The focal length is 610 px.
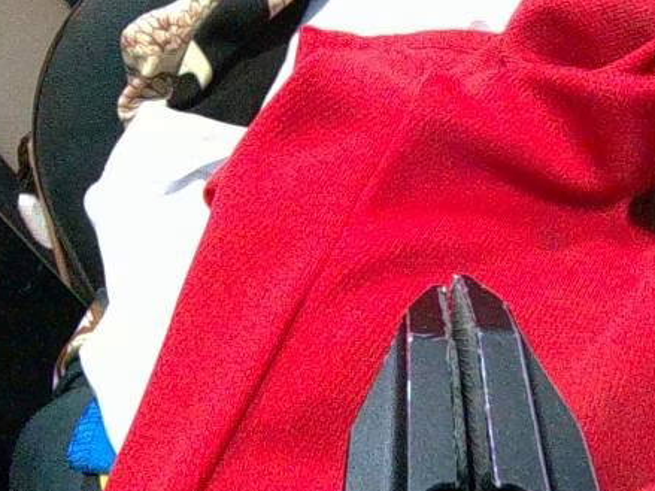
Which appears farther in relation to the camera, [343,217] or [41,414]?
[41,414]

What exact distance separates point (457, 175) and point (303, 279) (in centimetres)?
4.4

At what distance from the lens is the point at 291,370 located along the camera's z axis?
11.4 centimetres

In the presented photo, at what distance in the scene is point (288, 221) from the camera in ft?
0.426

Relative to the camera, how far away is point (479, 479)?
6.8 cm

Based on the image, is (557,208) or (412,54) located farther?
(412,54)

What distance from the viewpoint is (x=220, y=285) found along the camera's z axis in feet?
0.409

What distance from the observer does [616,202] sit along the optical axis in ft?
0.471

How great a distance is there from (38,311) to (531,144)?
0.991 ft

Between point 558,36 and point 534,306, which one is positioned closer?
point 534,306

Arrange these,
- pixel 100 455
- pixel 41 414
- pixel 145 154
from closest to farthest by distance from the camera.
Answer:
1. pixel 100 455
2. pixel 41 414
3. pixel 145 154

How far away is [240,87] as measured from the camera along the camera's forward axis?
0.266 metres

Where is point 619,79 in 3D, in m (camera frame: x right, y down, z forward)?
(0.065, -0.037, 0.131)

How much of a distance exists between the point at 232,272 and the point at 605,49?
0.354 feet

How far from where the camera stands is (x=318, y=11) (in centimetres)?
26.7

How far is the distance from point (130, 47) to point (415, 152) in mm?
171

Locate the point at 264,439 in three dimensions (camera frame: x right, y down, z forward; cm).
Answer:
(-1.1, 3.4, 10.9)

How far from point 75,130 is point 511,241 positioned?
303mm

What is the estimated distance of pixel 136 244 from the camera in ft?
0.787

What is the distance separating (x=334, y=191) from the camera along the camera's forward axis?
133 mm

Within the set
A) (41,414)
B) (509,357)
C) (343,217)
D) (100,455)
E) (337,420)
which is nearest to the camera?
(509,357)

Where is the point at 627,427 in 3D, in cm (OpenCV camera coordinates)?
(5.0, 3.1, 10.0)
